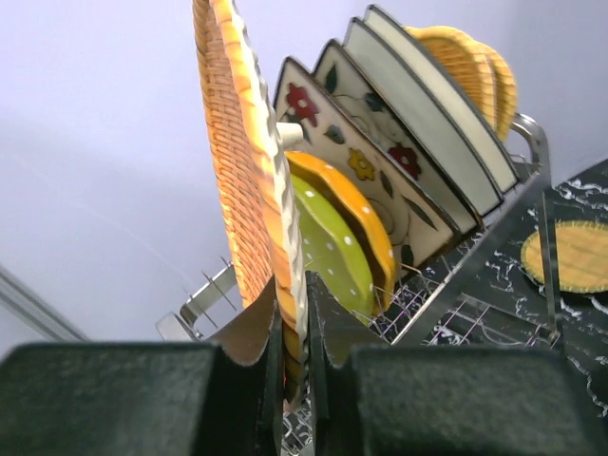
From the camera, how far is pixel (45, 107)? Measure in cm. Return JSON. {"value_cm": 49.8}
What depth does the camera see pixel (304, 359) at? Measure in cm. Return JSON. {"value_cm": 9.5}
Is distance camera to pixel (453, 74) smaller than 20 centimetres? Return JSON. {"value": false}
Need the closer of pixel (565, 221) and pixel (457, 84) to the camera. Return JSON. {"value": "pixel (457, 84)"}
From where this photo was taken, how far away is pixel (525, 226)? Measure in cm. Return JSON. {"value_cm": 79.6}
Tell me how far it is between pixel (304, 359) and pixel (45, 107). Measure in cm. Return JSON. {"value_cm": 57.3}
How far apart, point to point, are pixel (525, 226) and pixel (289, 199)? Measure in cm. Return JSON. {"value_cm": 85.8}
